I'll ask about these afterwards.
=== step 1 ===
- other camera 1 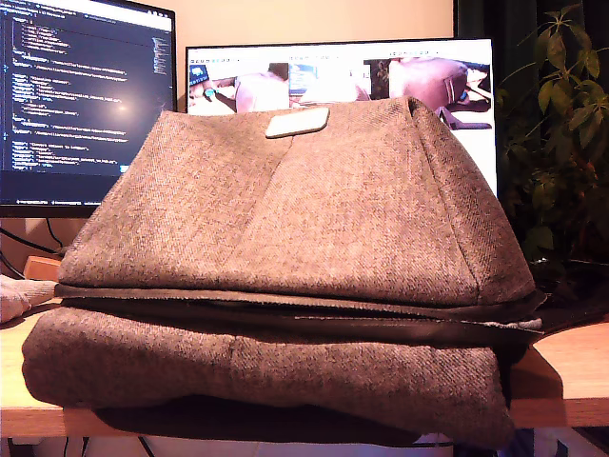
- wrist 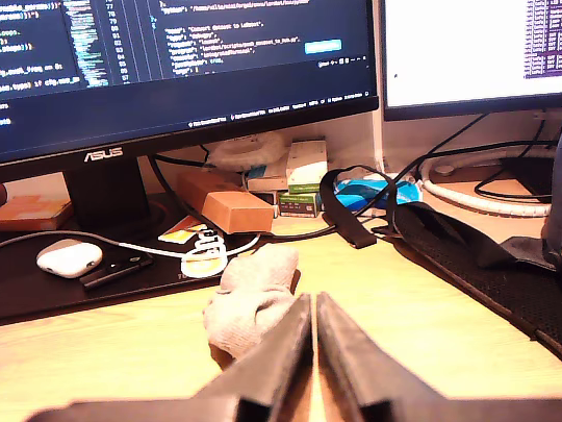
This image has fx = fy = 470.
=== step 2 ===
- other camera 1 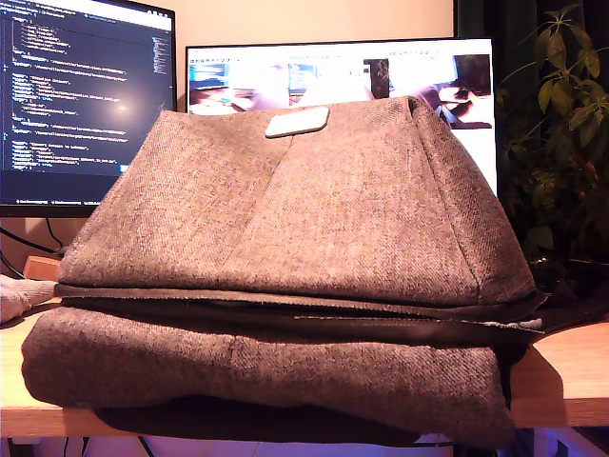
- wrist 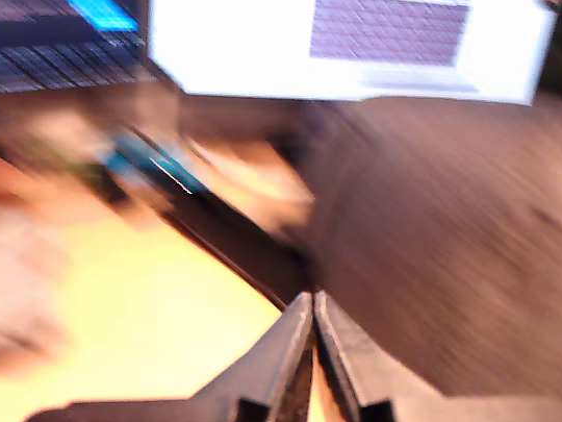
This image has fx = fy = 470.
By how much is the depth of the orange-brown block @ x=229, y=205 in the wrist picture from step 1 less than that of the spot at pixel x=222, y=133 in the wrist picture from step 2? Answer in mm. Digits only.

231

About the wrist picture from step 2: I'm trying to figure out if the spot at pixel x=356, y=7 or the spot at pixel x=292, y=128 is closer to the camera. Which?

spot at pixel x=356, y=7

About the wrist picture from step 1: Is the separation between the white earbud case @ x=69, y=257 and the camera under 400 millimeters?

nope

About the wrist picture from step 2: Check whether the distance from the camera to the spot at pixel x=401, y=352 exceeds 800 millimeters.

nope

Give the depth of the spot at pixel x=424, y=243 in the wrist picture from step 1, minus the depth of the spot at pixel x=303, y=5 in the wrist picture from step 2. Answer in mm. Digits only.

-109

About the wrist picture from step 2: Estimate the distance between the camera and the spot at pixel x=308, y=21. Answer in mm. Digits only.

585

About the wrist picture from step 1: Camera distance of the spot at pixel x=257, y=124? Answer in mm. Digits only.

502

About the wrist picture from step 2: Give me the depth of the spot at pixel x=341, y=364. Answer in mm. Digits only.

92

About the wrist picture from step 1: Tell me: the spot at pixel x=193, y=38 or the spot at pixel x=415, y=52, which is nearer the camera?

spot at pixel x=193, y=38

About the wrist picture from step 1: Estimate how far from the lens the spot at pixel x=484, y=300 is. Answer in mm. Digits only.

387

